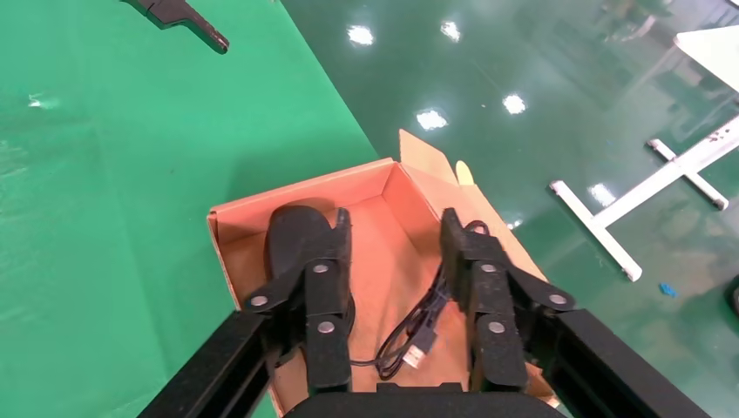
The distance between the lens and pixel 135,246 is 306 mm.
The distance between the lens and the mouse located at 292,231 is 301 mm.
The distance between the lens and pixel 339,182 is 348 mm.
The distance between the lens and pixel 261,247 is 330 mm.
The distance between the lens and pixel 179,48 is 460 mm.
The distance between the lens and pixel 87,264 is 287 mm.
